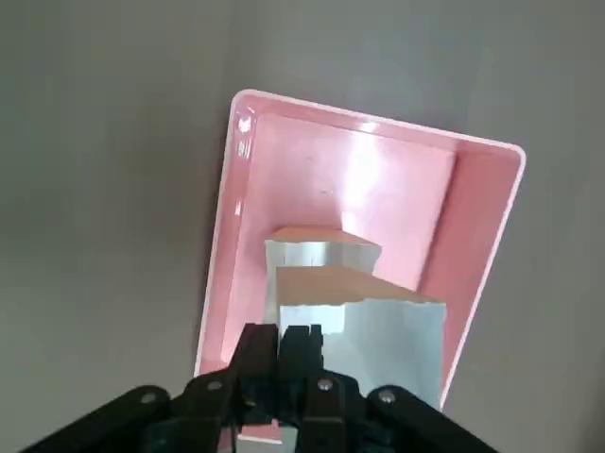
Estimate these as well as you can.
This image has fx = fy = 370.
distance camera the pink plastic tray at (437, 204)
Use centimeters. 40.6cm
